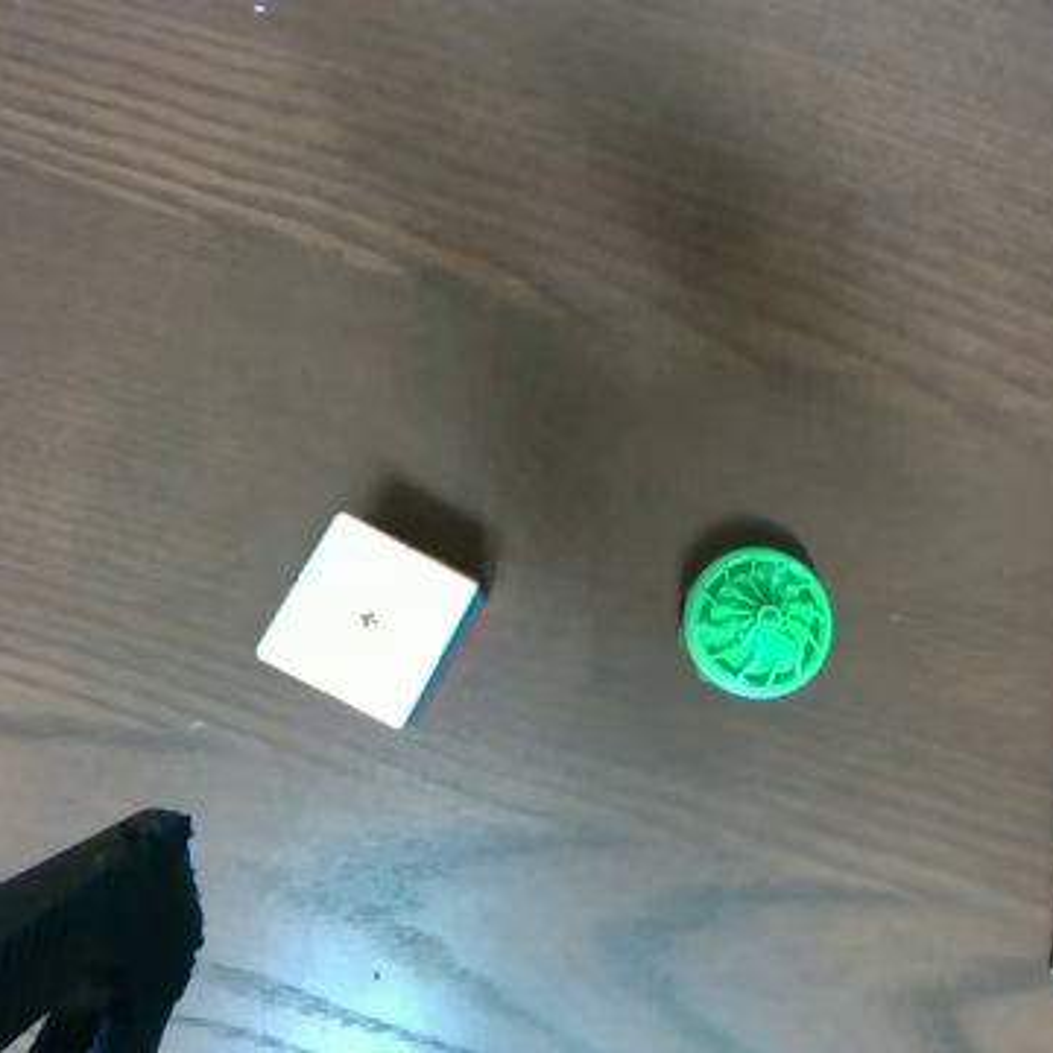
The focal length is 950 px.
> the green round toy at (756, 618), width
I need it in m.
0.052
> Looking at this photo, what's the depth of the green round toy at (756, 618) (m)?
0.326
